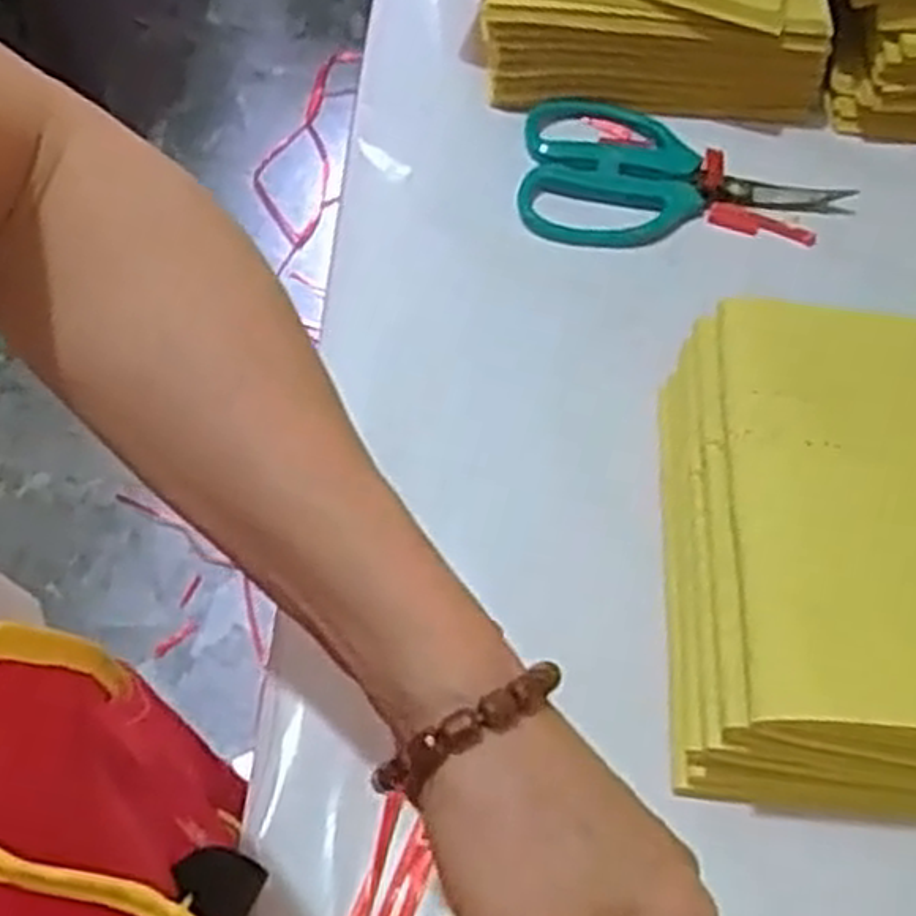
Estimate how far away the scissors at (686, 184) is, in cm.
53.3
